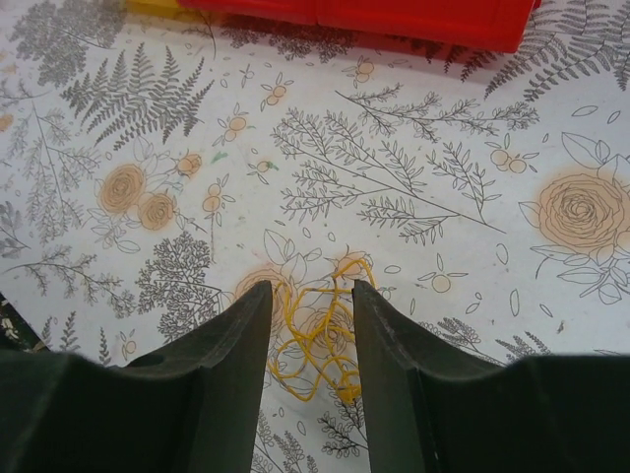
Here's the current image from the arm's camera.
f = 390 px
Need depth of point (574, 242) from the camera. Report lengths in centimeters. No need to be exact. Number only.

19

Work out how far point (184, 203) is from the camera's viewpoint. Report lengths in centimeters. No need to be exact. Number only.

26

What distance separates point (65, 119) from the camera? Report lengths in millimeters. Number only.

327

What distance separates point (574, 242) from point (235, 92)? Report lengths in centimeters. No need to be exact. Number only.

23

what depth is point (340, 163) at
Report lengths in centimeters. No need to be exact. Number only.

24

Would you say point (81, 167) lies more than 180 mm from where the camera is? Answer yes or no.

yes

